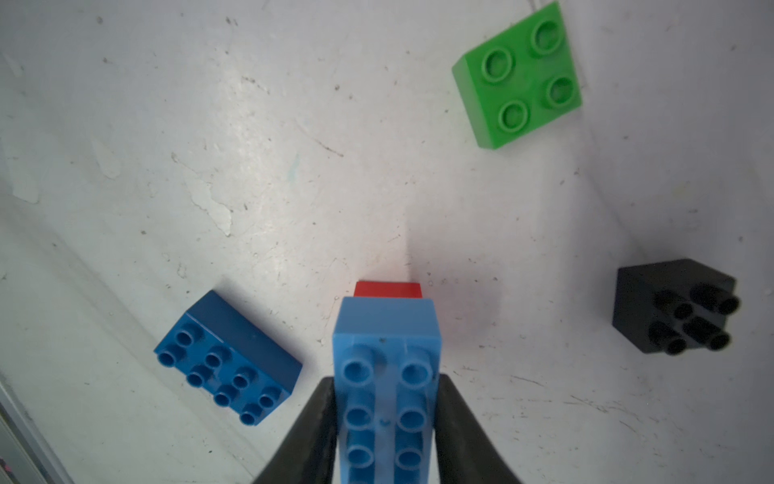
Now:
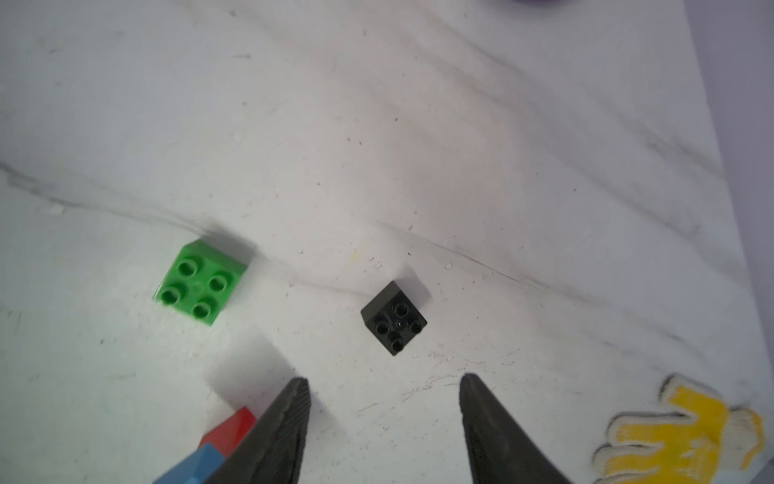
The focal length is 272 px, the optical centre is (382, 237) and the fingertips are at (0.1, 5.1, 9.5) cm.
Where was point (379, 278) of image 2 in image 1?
[679, 242]
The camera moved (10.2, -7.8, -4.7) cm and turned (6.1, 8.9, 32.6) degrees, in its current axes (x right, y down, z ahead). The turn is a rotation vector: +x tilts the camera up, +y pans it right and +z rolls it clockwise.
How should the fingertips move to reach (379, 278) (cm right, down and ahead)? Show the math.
In image 1: (679, 242)
Lens distortion: small
Without the rotation = (679, 242) rotated by (-6.1, -8.9, -32.6) degrees = (568, 140)
Disparity in x = 568 − 379 = 189 px
Pixels from centre = 568 − 382 = 186 px
Depth = (focal length × move right − pixels from centre × move ahead) ÷ disparity = (272 × 10.2 − 186 × (-4.7)) ÷ 189 = (2774.4 − (-874.2)) ÷ 189 = 3648.6 ÷ 189 = 19.3 cm
Right of the camera ≈ -0.2 cm
Down from the camera ≈ 2.7 cm
From the fingertips = (right, down, depth) − fingertips = (-0.2, 2.7, 19.3) − (0.1, 5.1, 9.5) = (-0.3, -2.4, 9.8) cm
Between the fingers? no
